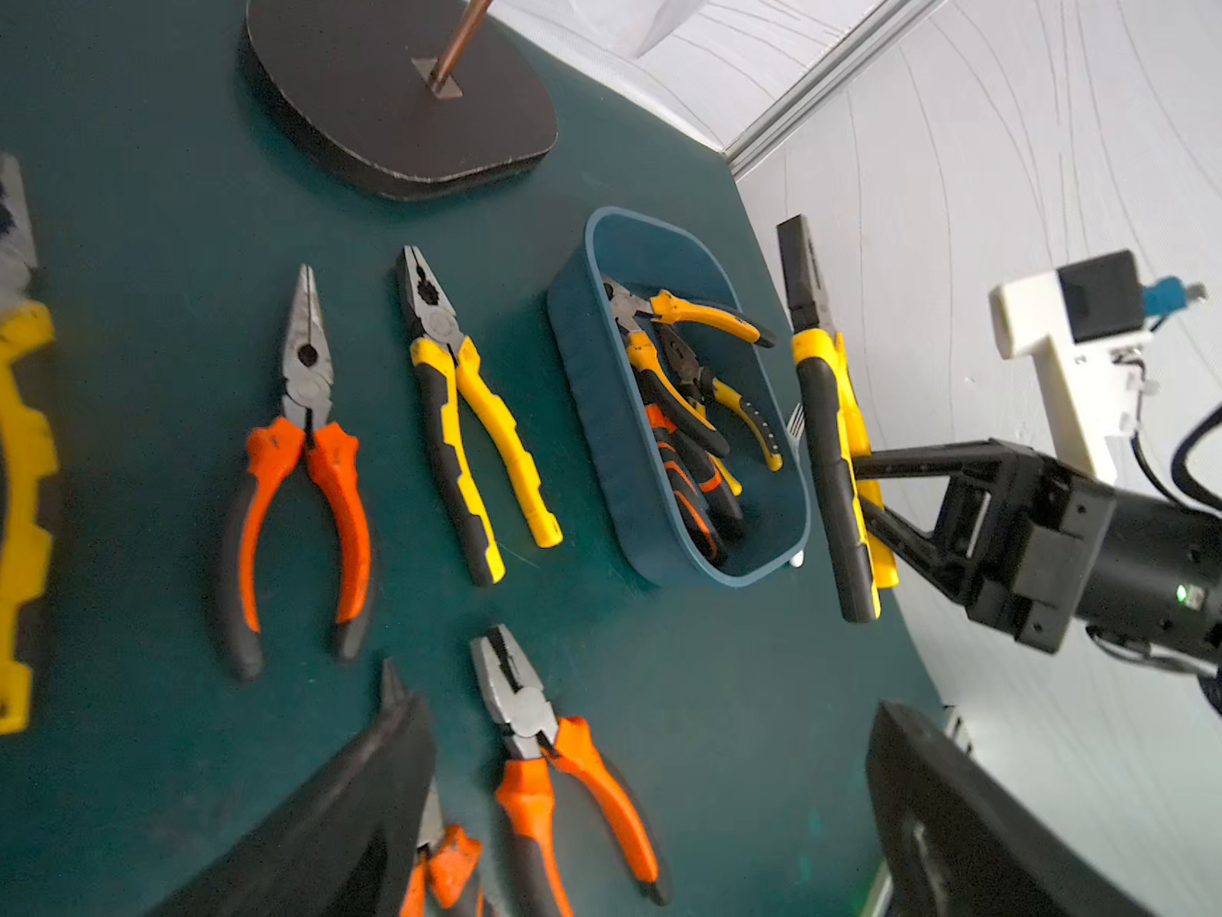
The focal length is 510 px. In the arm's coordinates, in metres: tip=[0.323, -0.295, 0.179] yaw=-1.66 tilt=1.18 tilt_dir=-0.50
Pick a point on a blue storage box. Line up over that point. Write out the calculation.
Blue storage box: pixel (603, 414)
Spot straight below the gripper: (346, 754)
Gap right in the picture ≈ 0.088 m
Gap up in the picture ≈ 0.174 m
Picture right, in the arm's axes = (cos(yaw), sin(yaw)) = (cos(-1.66), sin(-1.66)) = (-0.089, -0.996)
Picture up, in the arm's axes = (-sin(yaw), cos(yaw)) = (0.996, -0.089)
Move = gap right × picture right + gap up × picture up = 0.088 × (-0.089, -0.996) + 0.174 × (0.996, -0.089) = (0.165, -0.103) m
Goal = tip + move = (0.323, -0.295) + (0.165, -0.103) = (0.488, -0.398) m
Length of the move = √(0.165² + (-0.103)²) = 0.195 m
Lined up to begin with (within 0.02 m)? 0.195 ≥ 0.02, so no
